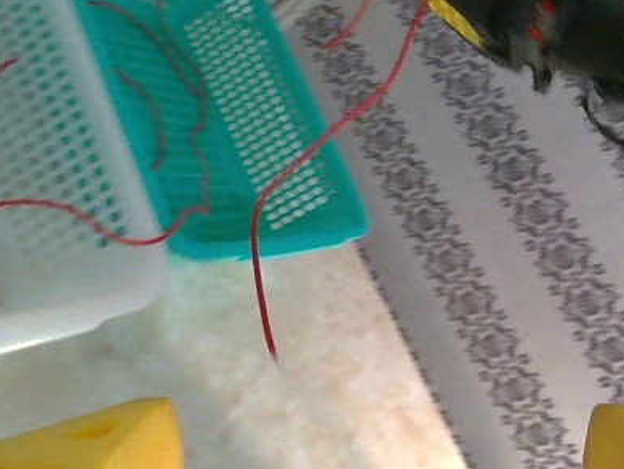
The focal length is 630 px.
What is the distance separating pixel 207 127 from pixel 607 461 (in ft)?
2.012

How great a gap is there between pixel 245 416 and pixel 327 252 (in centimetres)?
25.3

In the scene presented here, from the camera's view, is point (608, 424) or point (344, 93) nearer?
point (608, 424)

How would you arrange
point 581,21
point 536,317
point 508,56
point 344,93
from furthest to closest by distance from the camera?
point 344,93 → point 536,317 → point 508,56 → point 581,21

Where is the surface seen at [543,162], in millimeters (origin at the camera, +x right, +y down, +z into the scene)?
(273, -84, 716)

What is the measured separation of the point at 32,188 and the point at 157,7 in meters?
0.331

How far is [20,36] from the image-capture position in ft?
1.422

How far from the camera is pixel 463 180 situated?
2.536 ft

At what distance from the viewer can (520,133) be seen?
0.726m

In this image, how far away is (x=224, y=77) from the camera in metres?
0.676

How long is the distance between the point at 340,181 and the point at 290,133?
0.074 m

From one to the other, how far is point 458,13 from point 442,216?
0.493 metres

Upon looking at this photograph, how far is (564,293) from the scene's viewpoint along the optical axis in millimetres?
722

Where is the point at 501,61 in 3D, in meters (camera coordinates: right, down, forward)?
(0.104, -0.095, 0.334)

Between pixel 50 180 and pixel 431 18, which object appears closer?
pixel 50 180

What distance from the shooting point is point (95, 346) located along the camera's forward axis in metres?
0.458

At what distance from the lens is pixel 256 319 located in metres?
0.591

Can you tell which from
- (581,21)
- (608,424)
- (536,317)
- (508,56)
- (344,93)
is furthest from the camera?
(344,93)

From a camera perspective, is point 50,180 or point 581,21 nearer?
point 581,21

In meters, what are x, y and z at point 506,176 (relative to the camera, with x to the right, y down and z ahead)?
(0.236, -0.070, 0.742)

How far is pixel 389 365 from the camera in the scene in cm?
72.1

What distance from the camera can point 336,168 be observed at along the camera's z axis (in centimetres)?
62.2

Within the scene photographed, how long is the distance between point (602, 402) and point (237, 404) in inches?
17.48
